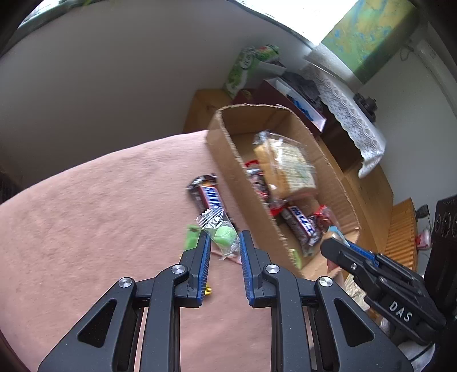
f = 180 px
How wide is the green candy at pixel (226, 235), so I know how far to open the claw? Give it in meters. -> I'd say 0.013 meters.
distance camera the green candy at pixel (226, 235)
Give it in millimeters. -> Roughly 110 millimeters.
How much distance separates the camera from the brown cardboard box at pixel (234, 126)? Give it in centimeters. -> Close to 26.2 centimeters.
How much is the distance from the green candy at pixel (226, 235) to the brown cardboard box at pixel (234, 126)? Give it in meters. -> Estimated: 0.200 meters.
